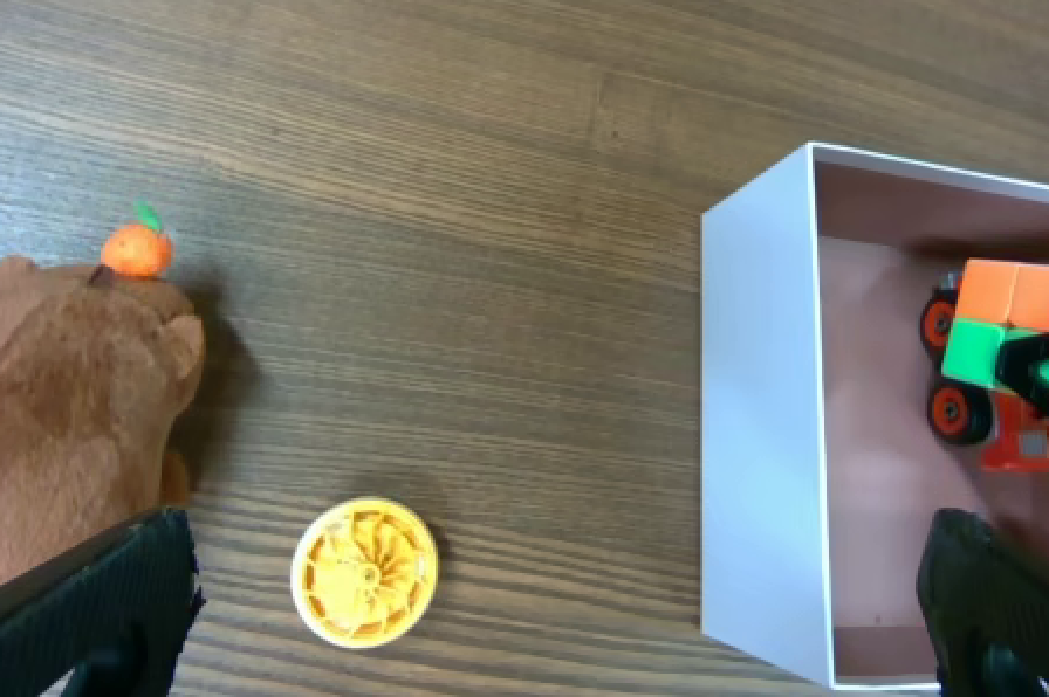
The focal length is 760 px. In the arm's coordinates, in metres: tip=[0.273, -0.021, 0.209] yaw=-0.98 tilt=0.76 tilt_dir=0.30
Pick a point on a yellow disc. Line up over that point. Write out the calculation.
Yellow disc: pixel (364, 571)
Spot straight below the gripper: (408, 503)
Offset right in the picture ≈ -0.016 m
Offset up in the picture ≈ -0.023 m
Picture right, in the arm's axes = (cos(yaw), sin(yaw)) = (cos(-0.98), sin(-0.98)) = (0.557, -0.830)
Picture up, in the arm's axes = (-sin(yaw), cos(yaw)) = (0.830, 0.557)
Move = offset right × picture right + offset up × picture up = -0.016 × (0.557, -0.830) + (-0.023) × (0.830, 0.557) = (-0.028, 0.000) m
Goal = tip + move = (0.273, -0.021) + (-0.028, 0.000) = (0.245, -0.021) m
Distance to move = √((-0.028)² + 0.000²) = 0.028 m
Lined up already (within 0.02 m)? 0.028 ≥ 0.02, so no
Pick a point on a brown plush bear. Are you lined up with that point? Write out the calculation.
Brown plush bear: pixel (1, 459)
Spot straight below the gripper: (408, 503)
Offset right in the picture ≈ -0.115 m
Offset up in the picture ≈ 0.012 m
Picture right, in the arm's axes = (cos(yaw), sin(yaw)) = (cos(-0.98), sin(-0.98)) = (0.557, -0.830)
Picture up, in the arm's axes = (-sin(yaw), cos(yaw)) = (0.830, 0.557)
Move = offset right × picture right + offset up × picture up = -0.115 × (0.557, -0.830) + 0.012 × (0.830, 0.557) = (-0.054, 0.102) m
Goal = tip + move = (0.273, -0.021) + (-0.054, 0.102) = (0.219, 0.081) m
Distance to move = √((-0.054)² + 0.102²) = 0.115 m
Lined up (within 0.02 m)? 0.115 ≥ 0.02, so no
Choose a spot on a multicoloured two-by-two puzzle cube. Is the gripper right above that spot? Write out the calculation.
Multicoloured two-by-two puzzle cube: pixel (1019, 300)
Spot straight below the gripper: (408, 503)
Offset right in the picture ≈ 0.237 m
Offset up in the picture ≈ 0.084 m
Picture right, in the arm's axes = (cos(yaw), sin(yaw)) = (cos(-0.98), sin(-0.98)) = (0.557, -0.830)
Picture up, in the arm's axes = (-sin(yaw), cos(yaw)) = (0.830, 0.557)
Move = offset right × picture right + offset up × picture up = 0.237 × (0.557, -0.830) + 0.084 × (0.830, 0.557) = (0.202, -0.150) m
Goal = tip + move = (0.273, -0.021) + (0.202, -0.150) = (0.475, -0.171) m
Distance to move = √(0.202² + (-0.150)²) = 0.252 m
Lined up (within 0.02 m)? 0.252 ≥ 0.02, so no
